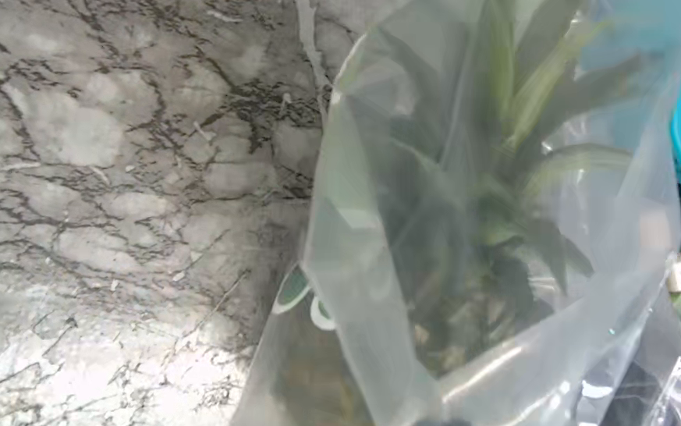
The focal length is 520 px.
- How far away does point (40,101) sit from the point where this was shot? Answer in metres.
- Around 0.203 m
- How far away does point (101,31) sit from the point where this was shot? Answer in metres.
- Around 0.204 m
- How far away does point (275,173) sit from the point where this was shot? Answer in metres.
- Around 0.256 m
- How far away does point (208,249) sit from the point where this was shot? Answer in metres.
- Around 0.252 m
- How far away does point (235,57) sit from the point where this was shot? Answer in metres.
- Around 0.230 m
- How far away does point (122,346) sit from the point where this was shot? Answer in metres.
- Around 0.247 m
